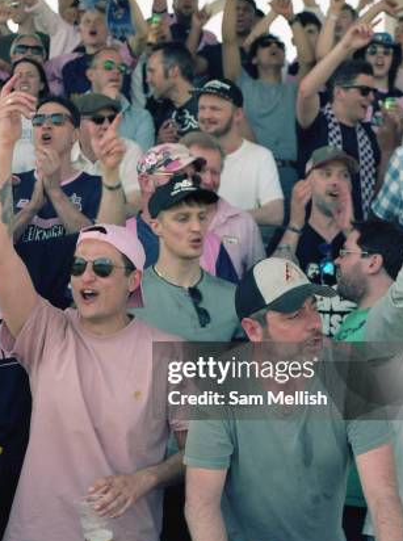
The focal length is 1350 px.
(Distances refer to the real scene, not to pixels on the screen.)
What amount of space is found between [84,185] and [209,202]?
3.45ft

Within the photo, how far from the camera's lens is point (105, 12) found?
10.0m

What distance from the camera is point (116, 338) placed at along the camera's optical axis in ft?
16.1

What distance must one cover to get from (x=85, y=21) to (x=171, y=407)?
217 inches

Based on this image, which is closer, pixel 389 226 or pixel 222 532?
pixel 222 532

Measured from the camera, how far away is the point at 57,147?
6.77m

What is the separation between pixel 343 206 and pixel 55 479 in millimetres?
2797

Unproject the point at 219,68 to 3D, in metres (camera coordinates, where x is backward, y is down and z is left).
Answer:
(-9.66, -1.45, -0.13)

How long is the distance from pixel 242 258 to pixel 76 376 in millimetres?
1976

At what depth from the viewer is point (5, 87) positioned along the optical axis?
502cm

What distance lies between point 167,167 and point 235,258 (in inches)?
22.6

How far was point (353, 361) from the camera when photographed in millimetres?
4772

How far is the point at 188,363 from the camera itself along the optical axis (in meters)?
4.96

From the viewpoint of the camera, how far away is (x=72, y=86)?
9.30 metres

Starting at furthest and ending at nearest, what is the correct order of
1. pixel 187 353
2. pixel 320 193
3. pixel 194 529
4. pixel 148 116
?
1. pixel 148 116
2. pixel 320 193
3. pixel 187 353
4. pixel 194 529

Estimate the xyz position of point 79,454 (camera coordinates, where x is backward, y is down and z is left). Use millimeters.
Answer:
(-4698, 643, 425)

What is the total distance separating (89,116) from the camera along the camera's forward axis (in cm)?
744

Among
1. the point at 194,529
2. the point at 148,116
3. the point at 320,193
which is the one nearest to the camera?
the point at 194,529

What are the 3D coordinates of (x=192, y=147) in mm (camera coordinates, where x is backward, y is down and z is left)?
(-6713, -613, 46)

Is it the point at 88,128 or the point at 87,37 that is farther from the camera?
the point at 87,37

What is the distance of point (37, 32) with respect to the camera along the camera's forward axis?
10.4 meters

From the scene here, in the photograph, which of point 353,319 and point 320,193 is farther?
point 320,193

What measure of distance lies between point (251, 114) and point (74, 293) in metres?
4.24
